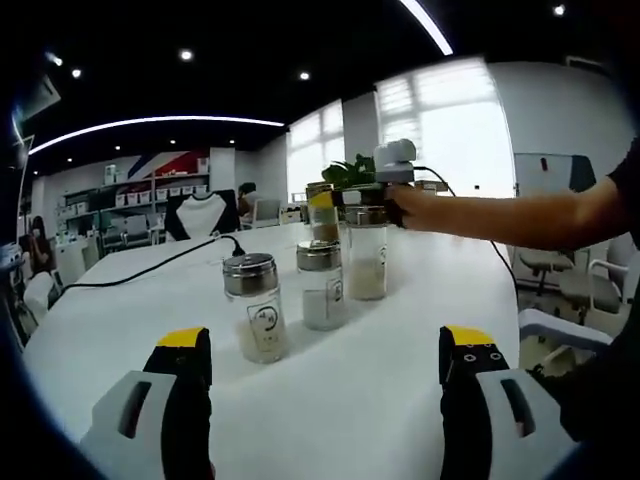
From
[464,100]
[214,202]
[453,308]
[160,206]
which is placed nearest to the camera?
[453,308]

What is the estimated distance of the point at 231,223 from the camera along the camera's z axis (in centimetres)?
107.5

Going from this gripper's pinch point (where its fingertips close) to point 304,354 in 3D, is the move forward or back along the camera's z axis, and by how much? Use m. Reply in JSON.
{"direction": "forward", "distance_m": 0.040}

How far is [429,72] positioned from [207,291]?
2.853 meters

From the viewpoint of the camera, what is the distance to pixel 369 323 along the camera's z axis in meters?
0.210

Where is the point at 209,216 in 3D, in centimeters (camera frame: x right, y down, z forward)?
(-64.4, -13.3, 102.9)

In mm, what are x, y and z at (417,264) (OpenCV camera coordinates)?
(185, 49, 401)

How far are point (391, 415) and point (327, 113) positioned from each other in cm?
364.2

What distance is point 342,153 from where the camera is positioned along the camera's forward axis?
2.947 meters

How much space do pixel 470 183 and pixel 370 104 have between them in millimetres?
1665

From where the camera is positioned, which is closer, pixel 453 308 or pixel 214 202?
pixel 453 308

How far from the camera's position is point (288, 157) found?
3900mm

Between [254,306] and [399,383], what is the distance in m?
0.120

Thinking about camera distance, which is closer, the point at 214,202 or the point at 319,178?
the point at 214,202

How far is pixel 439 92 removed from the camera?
5.533 ft

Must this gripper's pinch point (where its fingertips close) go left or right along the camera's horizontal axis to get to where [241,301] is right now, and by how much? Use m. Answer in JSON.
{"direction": "left", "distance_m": 0.058}

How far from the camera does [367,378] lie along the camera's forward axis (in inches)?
5.13

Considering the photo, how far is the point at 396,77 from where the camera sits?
1.992m

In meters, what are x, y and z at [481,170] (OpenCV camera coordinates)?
(1.557, -0.706, 1.616)

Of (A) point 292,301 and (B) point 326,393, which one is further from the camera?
(A) point 292,301

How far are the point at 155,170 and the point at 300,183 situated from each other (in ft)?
10.223

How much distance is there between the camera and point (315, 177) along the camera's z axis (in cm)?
344.3

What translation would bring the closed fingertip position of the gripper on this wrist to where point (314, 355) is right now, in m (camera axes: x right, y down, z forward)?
(-0.008, 0.048, 0.038)

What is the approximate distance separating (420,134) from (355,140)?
3.193 ft

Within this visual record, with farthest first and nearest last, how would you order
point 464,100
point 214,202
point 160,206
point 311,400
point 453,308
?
point 160,206
point 464,100
point 214,202
point 453,308
point 311,400

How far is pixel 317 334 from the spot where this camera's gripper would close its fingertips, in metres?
0.082

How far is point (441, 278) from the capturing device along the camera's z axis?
313mm
